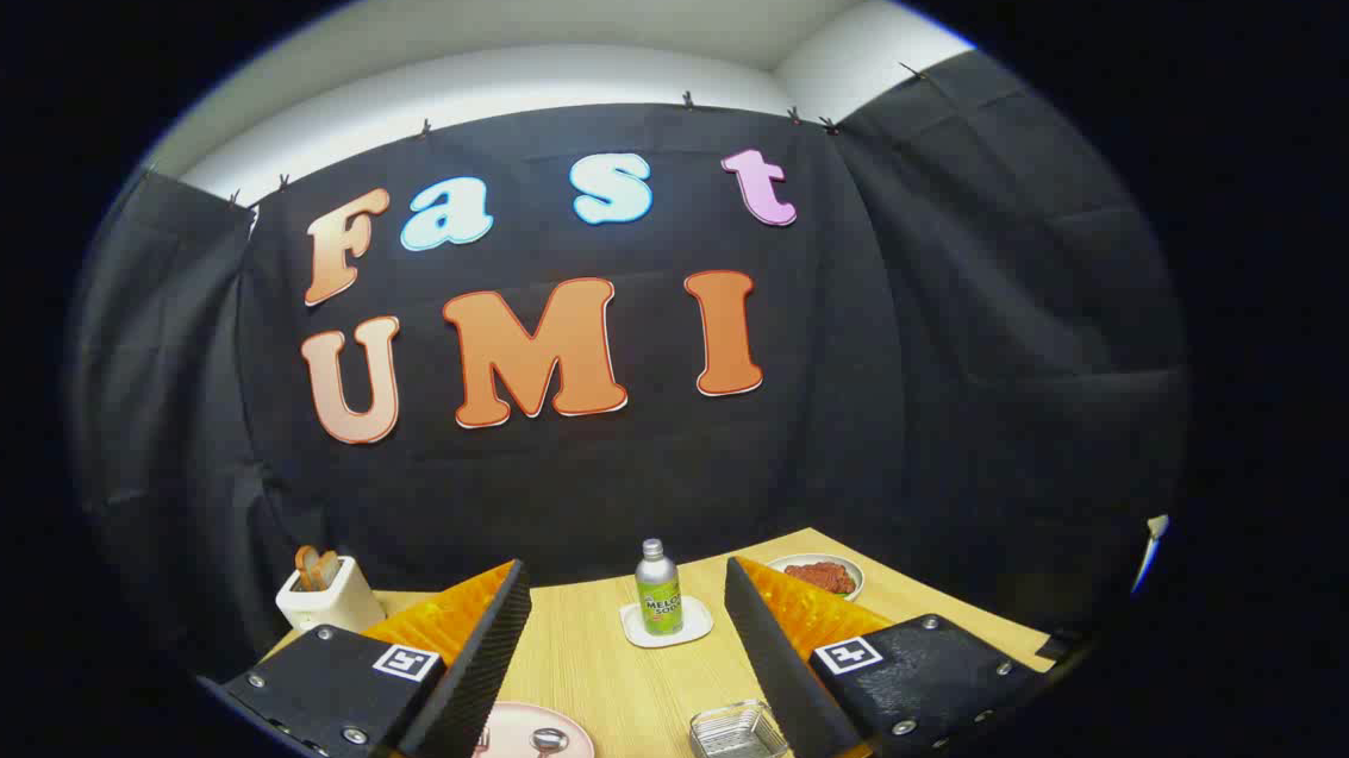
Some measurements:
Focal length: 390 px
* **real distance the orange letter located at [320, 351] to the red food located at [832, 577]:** 114.6 centimetres.
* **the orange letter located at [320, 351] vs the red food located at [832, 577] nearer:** The red food.
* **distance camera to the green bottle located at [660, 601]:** 46.7 centimetres.
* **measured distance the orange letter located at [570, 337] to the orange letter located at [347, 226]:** 67.0 centimetres.
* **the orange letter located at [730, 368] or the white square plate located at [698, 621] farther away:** The orange letter.
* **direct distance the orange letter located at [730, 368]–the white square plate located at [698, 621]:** 56.9 centimetres.
